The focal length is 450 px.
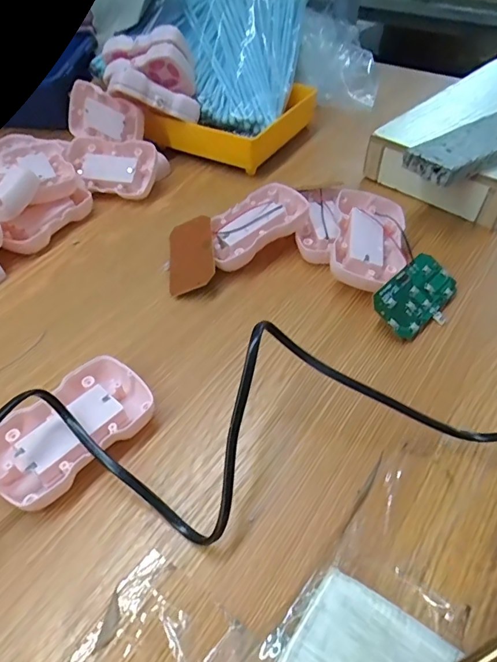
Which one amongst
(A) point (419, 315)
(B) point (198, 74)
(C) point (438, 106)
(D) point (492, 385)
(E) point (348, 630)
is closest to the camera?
(E) point (348, 630)

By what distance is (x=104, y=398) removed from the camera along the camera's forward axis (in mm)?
258

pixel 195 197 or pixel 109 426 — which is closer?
pixel 109 426

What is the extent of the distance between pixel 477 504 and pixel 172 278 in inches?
9.61

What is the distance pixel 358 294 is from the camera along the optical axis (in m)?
0.33

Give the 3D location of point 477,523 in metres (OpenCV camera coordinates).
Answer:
(0.112, 0.094, 0.221)

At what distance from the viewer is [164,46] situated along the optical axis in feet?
1.42

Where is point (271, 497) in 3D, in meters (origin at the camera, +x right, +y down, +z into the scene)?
(0.012, 0.086, 0.231)

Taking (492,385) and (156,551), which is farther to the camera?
(492,385)

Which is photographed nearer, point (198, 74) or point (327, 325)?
point (327, 325)

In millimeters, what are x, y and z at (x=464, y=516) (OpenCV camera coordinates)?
(107, 92, 224)

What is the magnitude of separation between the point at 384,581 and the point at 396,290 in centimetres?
18.0

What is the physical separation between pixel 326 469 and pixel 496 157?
29.5cm

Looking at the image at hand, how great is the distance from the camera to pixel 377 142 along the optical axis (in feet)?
1.35

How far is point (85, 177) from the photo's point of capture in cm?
42.7

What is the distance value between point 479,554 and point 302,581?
0.278 feet

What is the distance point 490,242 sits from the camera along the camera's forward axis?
0.38 meters

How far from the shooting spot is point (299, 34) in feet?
1.74

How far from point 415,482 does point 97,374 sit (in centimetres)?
19.0

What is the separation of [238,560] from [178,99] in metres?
0.41

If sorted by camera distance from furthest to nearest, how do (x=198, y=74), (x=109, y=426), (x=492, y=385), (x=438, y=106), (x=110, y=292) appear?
(x=198, y=74), (x=438, y=106), (x=110, y=292), (x=492, y=385), (x=109, y=426)

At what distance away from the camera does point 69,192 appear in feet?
1.32

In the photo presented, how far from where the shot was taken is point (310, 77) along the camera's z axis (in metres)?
0.53
